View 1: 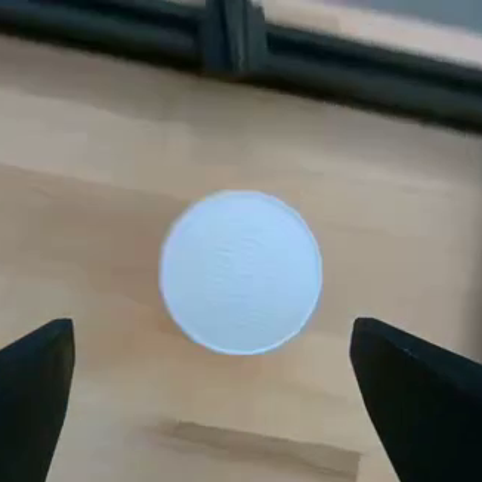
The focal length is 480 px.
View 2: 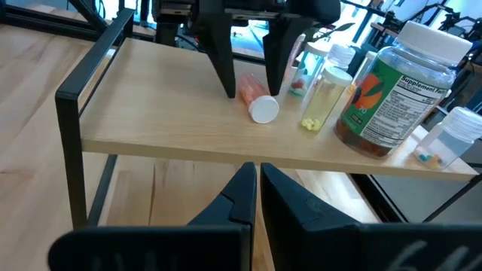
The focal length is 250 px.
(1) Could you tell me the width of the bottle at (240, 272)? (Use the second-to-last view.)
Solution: 47 mm
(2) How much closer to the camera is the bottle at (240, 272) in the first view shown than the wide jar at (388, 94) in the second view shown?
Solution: 62 mm
